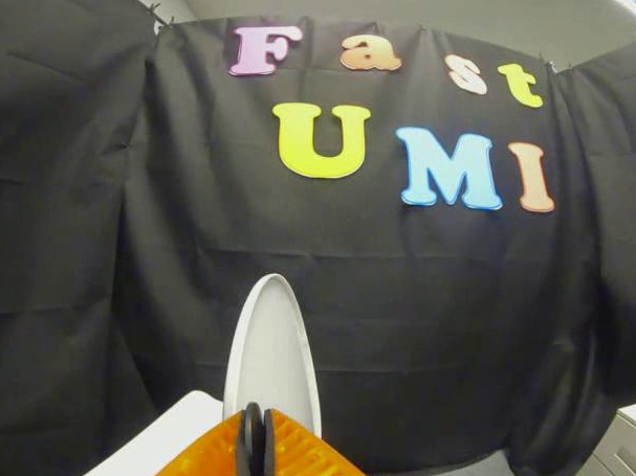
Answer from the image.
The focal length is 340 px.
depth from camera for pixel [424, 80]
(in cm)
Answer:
Pixel [424, 80] appears at a camera distance of 117.8 cm.
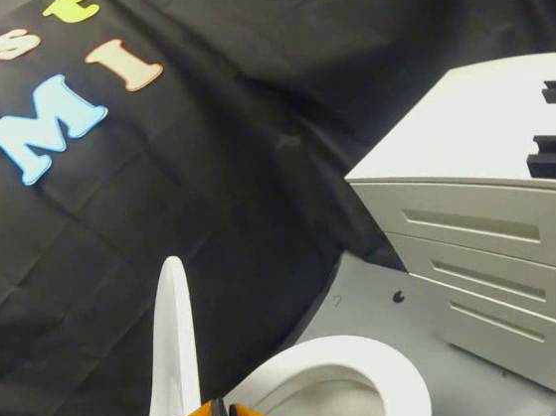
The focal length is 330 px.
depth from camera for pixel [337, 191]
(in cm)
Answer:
Pixel [337, 191] appears at a camera distance of 126.9 cm.
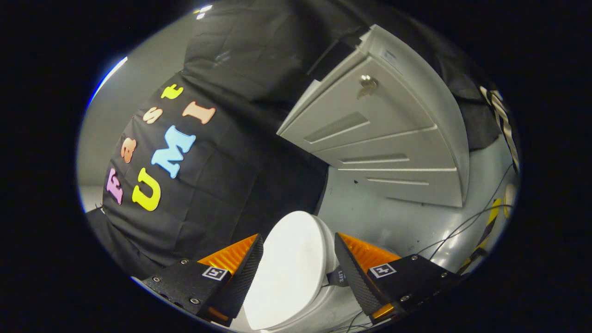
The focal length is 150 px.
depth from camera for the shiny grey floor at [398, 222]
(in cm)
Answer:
The shiny grey floor at [398, 222] appears at a camera distance of 52.1 cm.
